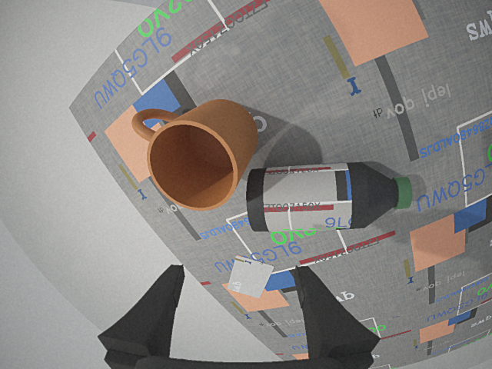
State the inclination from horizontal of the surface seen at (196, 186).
around 90 deg

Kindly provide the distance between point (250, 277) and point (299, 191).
around 19.8 cm

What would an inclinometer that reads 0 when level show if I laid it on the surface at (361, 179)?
around 57 deg

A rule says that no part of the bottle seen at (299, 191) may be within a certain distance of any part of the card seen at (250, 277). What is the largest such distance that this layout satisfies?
around 9.2 cm

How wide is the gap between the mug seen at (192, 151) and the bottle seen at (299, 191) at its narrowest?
around 0.5 cm

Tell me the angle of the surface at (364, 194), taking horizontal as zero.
around 33 deg

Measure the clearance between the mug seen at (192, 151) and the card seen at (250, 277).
around 12.9 cm

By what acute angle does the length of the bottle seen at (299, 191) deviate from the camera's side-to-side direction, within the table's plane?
around 11 deg

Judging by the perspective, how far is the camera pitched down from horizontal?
around 58 deg

